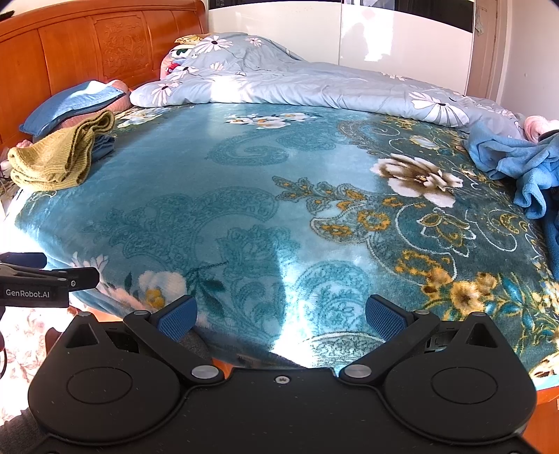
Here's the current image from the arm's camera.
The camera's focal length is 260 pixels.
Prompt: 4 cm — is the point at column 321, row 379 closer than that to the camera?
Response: No

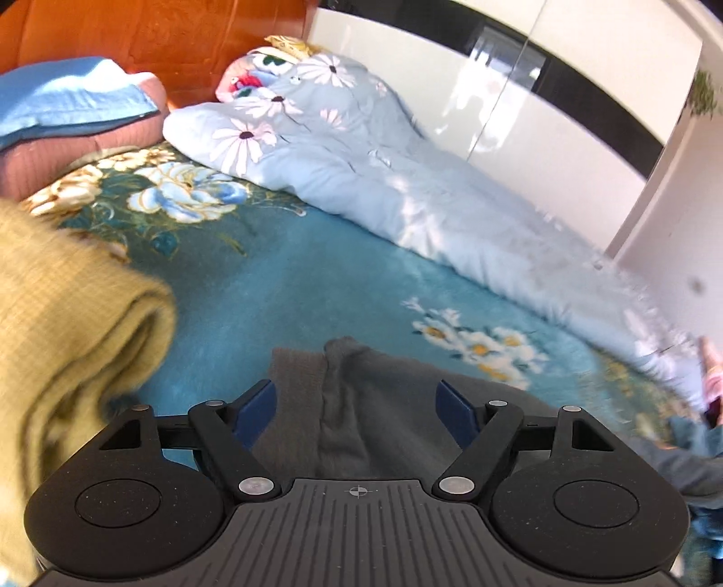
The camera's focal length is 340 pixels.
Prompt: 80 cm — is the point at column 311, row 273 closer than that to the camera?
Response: Yes

